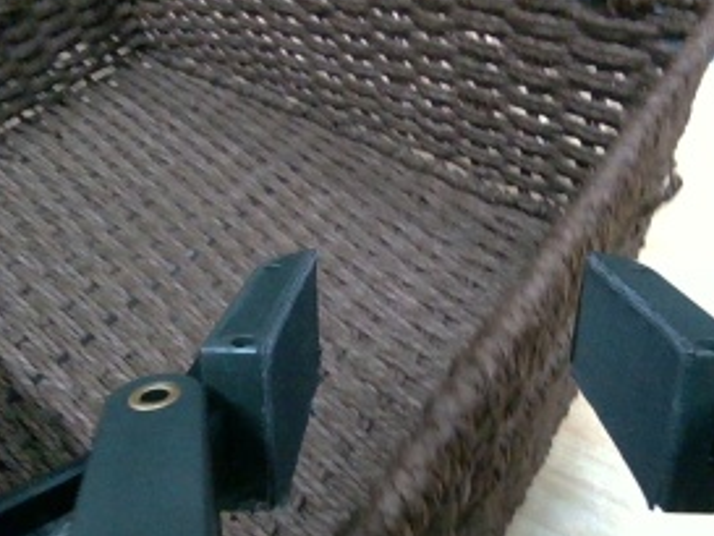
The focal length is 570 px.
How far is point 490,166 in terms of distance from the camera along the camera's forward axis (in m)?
0.29

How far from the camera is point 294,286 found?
92mm

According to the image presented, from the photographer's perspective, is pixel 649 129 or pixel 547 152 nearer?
pixel 649 129

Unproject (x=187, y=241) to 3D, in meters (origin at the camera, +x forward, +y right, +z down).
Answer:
(0.293, -0.085, -0.013)

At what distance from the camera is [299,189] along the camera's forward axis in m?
0.31

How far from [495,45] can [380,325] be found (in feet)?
0.43

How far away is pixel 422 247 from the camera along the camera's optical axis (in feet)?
0.89

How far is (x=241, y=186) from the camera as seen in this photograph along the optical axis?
12.57 inches

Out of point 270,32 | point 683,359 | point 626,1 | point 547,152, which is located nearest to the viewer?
point 683,359

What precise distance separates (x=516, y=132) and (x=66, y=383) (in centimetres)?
22.4

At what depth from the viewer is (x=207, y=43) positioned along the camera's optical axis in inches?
14.91

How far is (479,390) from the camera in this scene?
0.283ft

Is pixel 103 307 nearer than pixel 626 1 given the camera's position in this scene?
No

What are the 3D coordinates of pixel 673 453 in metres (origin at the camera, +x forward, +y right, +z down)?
(0.072, 0.042, 0.025)

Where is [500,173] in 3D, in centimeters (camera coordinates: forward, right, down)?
(28.6, 7.3, -4.8)

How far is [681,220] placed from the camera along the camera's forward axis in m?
0.28

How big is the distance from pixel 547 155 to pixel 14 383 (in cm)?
25.1

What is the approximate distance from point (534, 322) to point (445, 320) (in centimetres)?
14.3

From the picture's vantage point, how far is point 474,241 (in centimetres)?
27.0

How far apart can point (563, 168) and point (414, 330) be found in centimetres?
10.2

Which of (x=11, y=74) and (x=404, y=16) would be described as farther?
(x=11, y=74)

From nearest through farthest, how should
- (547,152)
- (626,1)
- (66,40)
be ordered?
1. (626,1)
2. (547,152)
3. (66,40)

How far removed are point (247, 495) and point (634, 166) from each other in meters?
0.11
